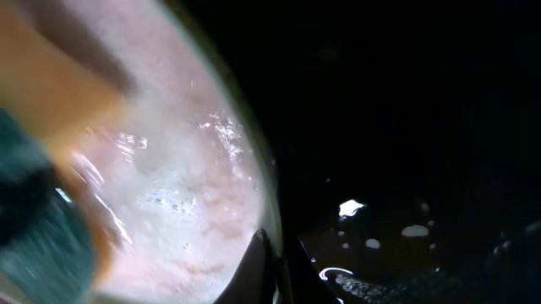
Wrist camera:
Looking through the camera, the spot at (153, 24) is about 8 centimeters away.
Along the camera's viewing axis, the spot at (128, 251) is 12 centimeters out.
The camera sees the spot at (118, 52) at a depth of 9 centimeters.
